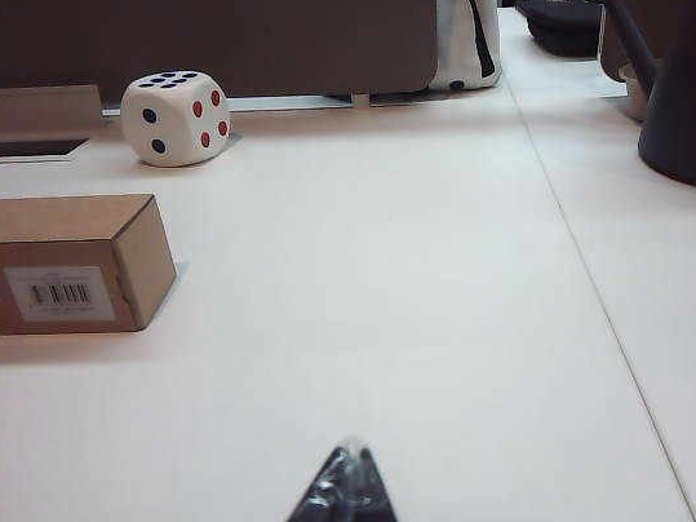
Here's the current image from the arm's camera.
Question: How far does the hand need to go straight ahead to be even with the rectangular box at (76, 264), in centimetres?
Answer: 22.2 centimetres

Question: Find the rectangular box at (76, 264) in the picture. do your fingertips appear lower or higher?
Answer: lower

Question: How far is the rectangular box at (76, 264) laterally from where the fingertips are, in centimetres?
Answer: left by 19.4 centimetres

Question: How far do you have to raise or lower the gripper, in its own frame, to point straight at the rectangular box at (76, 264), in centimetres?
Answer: down by 12.6 centimetres

